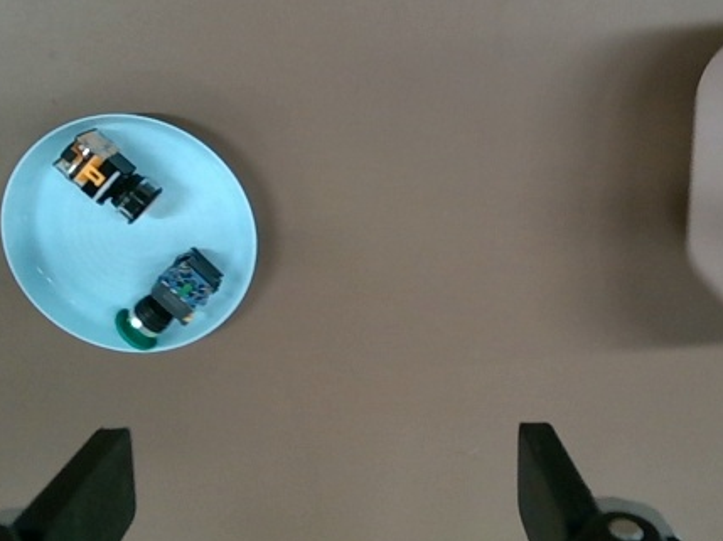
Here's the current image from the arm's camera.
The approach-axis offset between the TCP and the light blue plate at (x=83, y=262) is 32.9 cm.
